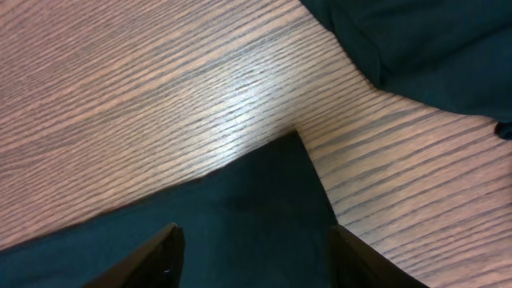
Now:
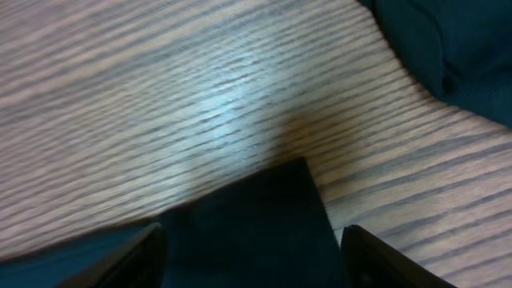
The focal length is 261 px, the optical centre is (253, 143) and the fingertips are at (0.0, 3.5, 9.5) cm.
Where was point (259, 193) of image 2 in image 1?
[270, 157]
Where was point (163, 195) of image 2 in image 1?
[207, 163]
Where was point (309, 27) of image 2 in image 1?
[295, 47]
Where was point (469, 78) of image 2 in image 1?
[395, 74]
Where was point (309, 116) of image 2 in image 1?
[298, 104]
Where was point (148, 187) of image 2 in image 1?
[196, 158]
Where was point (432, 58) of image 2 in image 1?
[372, 62]
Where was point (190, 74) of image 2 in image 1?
[219, 82]
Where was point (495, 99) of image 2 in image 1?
[415, 85]
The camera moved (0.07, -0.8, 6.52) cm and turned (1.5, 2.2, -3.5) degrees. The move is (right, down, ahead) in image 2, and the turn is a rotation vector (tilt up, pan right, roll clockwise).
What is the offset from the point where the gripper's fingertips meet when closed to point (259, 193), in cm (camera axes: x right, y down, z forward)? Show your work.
In image 1: (270, 157)
Lens distortion: small
Without the rotation = (270, 157) rotated by (-1.5, -2.2, 3.5) degrees = (259, 165)
Parallax in y = 165 - 193 = -28 px
Pixels from centre = 165 - 143 = 22 px
Depth = (focal length × move down - pixels from centre × move ahead) / parallax = (261 × (-0.8) - 22 × 6.52) / (-28) = (-208.8 - 143.44) / (-28) = -352.24 / (-28) = 12.6 cm
Right of the camera = (x - centre x) × depth / focal length = (259 - 253) × 12.6 / 261 = 0.3 cm
Down from the camera = (y - centre y) × depth / focal length = (193 - 143) × 12.6 / 261 = 2.4 cm
From the fingertips = (right, down, depth) - fingertips = (0.3, 2.4, 12.6) - (0.0, 3.5, 9.5) = (0.3, -1.1, 3.1) cm
Between the fingers? no
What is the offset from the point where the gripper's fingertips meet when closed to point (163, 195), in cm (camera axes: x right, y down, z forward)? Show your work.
In image 1: (207, 163)
Lens distortion: small
Without the rotation = (207, 163) rotated by (-1.5, -2.2, 3.5) degrees = (195, 167)
Parallax in x = 195 - 163 = 32 px
Pixels from centre = 195 - 253 = -58 px
Depth = (focal length × move right - pixels from centre × move ahead) / parallax = (261 × 0.07 - (-58) × 6.52) / 32 = (18.27 - (-378.16)) / 32 = 396.43 / 32 = 12.4 cm
Right of the camera = (x - centre x) × depth / focal length = (163 - 253) × 12.4 / 261 = -4.3 cm
Down from the camera = (y - centre y) × depth / focal length = (195 - 143) × 12.4 / 261 = 2.5 cm
From the fingertips = (right, down, depth) - fingertips = (-4.3, 2.5, 12.4) - (0.0, 3.5, 9.5) = (-4.3, -1.0, 2.9) cm
Between the fingers? no
